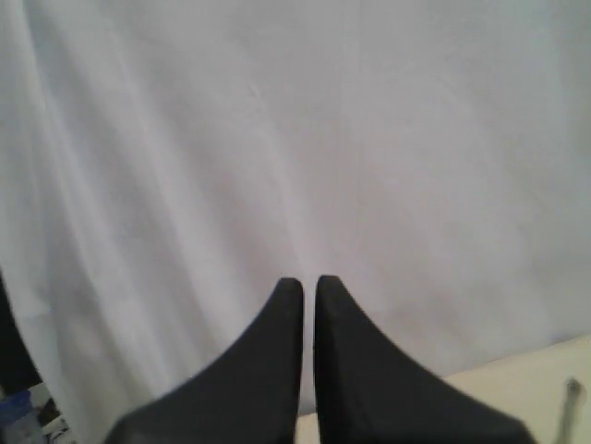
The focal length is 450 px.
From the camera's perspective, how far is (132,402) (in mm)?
846

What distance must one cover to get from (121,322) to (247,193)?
0.322m

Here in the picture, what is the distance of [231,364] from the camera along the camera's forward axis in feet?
0.242

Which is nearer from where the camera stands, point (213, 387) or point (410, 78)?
point (213, 387)

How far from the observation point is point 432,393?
64mm

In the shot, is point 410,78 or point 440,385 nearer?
point 440,385

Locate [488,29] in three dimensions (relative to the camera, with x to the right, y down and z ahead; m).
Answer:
(0.256, -0.229, 0.605)

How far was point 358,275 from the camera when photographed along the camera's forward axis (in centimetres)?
71.7

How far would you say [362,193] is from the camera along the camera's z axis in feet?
2.249

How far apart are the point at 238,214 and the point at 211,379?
666 millimetres

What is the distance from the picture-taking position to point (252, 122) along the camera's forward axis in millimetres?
687

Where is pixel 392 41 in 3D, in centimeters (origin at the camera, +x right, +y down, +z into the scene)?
(13.5, -22.2, 62.9)

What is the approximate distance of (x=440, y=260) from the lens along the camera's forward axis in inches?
26.87

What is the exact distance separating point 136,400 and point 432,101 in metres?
0.727

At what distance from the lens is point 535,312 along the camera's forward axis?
0.669 meters

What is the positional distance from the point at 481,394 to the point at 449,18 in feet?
1.678

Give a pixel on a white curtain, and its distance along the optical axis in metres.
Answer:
(369, 140), 0.665 metres

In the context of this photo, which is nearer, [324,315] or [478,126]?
[324,315]
